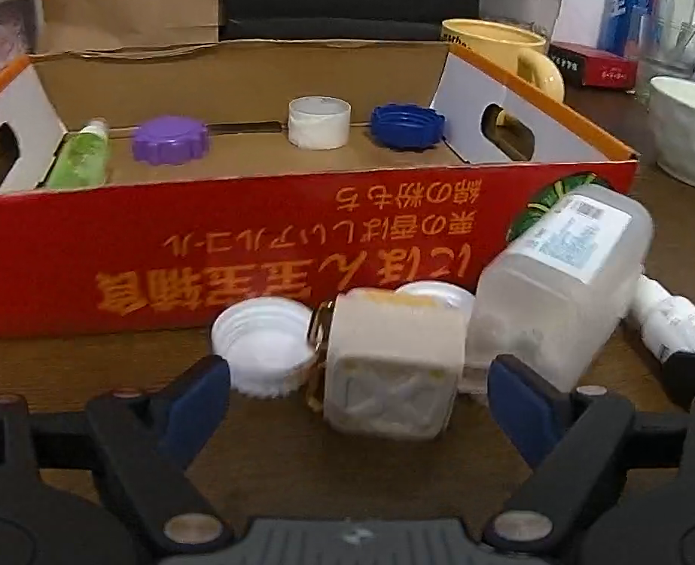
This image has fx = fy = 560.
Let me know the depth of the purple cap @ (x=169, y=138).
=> 34.8 cm
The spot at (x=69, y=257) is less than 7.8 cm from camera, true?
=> No
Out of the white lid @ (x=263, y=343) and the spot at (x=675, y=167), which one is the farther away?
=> The spot at (x=675, y=167)
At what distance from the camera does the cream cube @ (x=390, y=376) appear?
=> 17.3 cm
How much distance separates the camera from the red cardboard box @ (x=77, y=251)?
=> 19.2 cm
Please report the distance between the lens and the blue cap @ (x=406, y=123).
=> 38.8 cm
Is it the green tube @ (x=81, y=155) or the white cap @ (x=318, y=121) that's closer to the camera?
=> The green tube
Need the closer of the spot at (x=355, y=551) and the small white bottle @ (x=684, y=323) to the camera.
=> The spot at (x=355, y=551)
